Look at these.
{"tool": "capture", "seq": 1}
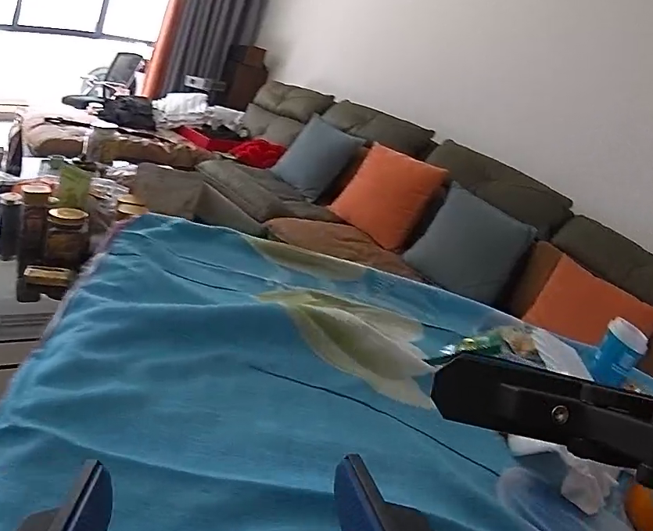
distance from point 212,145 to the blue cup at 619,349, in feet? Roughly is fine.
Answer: Around 8 ft.
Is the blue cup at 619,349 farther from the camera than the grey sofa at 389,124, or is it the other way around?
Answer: The grey sofa.
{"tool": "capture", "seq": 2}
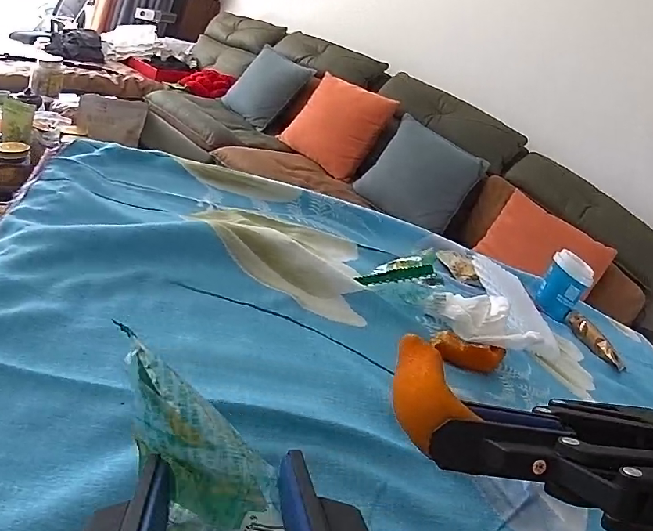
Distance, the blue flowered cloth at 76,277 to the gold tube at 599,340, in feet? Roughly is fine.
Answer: About 2 ft.
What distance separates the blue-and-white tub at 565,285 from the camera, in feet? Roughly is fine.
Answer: I'd estimate 2 ft.
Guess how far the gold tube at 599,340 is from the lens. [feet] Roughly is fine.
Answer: 2 ft.
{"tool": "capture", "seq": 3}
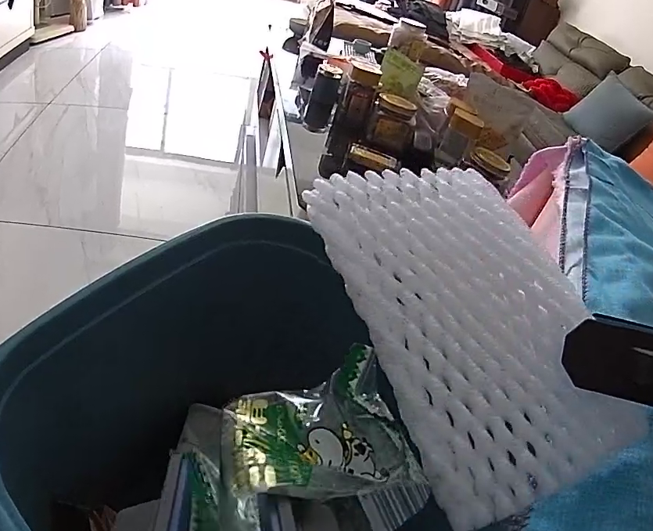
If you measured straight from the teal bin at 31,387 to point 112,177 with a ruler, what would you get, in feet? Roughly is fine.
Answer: That's roughly 5 ft.
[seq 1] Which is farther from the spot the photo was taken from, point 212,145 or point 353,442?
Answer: Point 212,145 lies farther out.
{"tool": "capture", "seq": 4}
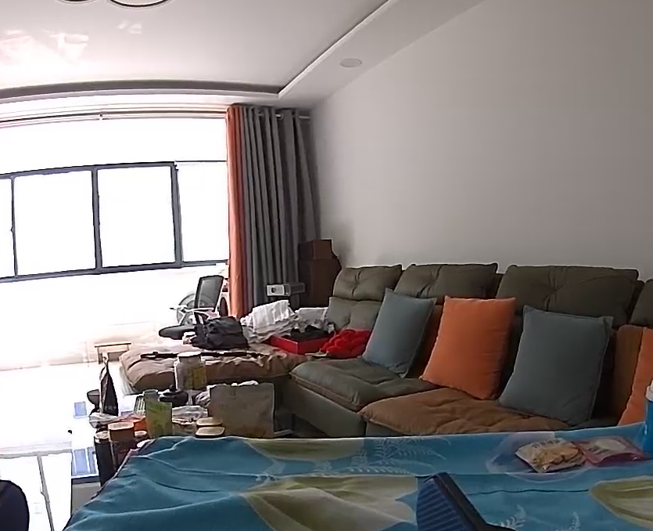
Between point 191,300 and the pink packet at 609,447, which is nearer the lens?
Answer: That would be the pink packet at 609,447.
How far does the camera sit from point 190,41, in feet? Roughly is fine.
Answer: Depth: 9 ft.
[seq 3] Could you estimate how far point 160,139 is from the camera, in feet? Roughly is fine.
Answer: Estimated at 5 ft.
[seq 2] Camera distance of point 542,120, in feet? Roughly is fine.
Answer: Close to 6 ft.
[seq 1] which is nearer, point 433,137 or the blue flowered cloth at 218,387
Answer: That would be the blue flowered cloth at 218,387.
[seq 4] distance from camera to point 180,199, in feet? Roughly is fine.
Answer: Point 180,199 sits about 17 ft away.
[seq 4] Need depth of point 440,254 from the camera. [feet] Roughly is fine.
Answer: Point 440,254 sits about 9 ft away.
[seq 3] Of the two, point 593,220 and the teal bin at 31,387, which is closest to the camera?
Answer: The teal bin at 31,387 sits closer.
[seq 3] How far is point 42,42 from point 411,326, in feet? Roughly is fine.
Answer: Roughly 10 ft in a straight line.
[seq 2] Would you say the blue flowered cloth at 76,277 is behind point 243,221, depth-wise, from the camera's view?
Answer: No
